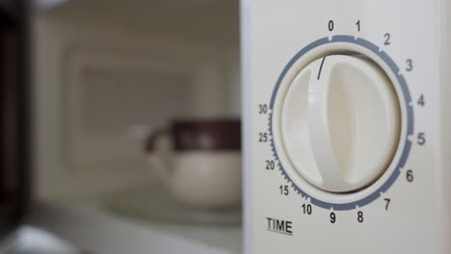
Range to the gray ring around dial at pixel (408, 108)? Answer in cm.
approx. 23.3 centimeters

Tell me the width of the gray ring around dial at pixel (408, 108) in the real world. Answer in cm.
approx. 6.0 centimeters

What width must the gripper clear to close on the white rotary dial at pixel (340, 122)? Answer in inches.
approx. 1.9 inches

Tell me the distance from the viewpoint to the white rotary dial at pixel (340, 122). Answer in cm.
approx. 24.4 centimeters

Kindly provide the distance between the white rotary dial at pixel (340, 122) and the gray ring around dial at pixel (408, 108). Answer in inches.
approx. 1.0 inches

